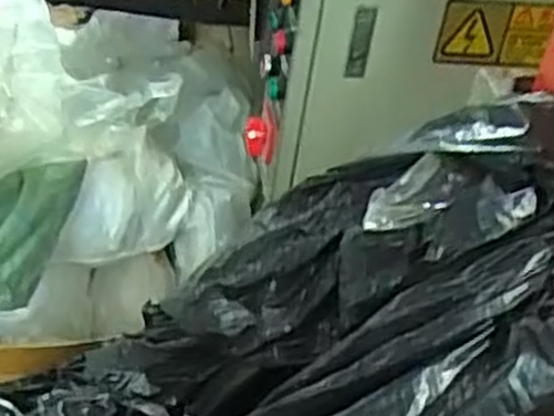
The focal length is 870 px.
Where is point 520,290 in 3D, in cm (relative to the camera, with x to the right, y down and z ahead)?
(14.1, 4.8, 50.7)

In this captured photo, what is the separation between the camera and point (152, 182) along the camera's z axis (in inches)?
56.27

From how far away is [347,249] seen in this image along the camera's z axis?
597 millimetres

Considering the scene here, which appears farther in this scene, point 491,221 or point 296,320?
point 296,320

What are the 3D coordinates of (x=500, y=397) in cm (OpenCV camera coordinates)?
(12.6, 10.7, 48.8)

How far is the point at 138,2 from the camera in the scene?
4.451 feet

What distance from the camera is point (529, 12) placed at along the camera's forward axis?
40.06 inches

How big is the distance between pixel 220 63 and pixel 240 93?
11.1cm

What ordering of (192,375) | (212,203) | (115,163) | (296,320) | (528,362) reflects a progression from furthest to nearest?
(212,203) > (115,163) > (192,375) > (296,320) > (528,362)

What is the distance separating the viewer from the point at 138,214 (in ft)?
4.503

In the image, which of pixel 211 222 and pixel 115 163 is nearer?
pixel 115 163

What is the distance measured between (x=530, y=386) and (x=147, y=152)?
1.009 metres

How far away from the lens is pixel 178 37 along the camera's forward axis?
62.97 inches

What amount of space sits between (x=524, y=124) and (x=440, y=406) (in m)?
0.173

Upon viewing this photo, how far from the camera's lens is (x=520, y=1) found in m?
0.998

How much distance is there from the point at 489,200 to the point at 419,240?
0.168ft

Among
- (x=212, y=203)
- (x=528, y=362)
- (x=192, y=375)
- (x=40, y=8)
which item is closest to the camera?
(x=528, y=362)

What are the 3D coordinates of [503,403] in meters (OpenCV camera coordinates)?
(0.128, 0.110, 0.488)

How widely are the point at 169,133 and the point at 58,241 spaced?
273 mm

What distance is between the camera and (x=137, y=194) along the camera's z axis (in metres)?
1.415

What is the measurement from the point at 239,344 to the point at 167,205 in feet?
2.496

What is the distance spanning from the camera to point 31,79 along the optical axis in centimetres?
114.5

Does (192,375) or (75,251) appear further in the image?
(75,251)
